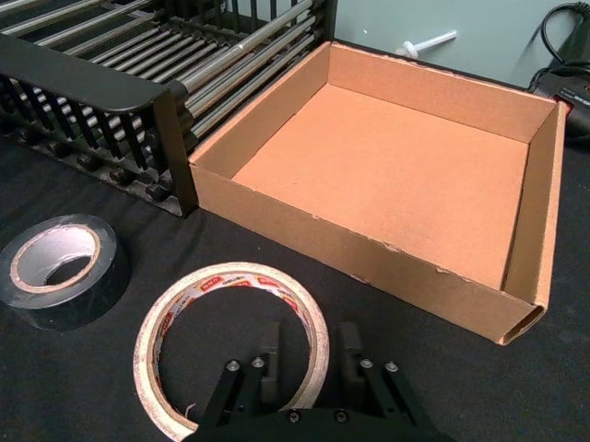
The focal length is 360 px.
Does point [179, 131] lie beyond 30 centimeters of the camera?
No.
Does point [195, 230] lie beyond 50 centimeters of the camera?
No.
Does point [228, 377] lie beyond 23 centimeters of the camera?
No.
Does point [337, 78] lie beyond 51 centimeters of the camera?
No.
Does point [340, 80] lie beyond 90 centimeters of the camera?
No.
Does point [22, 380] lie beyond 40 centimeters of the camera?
No.
